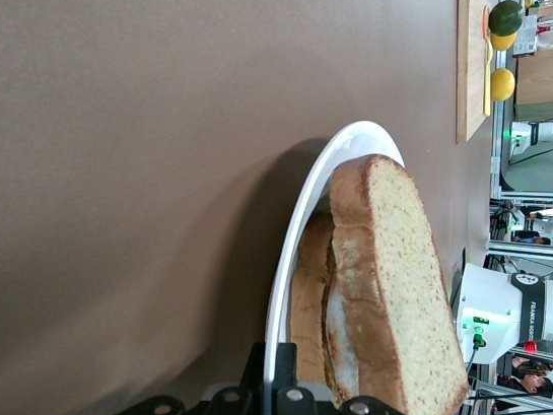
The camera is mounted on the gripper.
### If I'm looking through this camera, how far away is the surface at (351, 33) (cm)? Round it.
Around 26 centimeters

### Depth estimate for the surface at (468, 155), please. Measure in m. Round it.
Around 0.76 meters

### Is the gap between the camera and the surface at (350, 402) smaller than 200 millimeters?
Yes

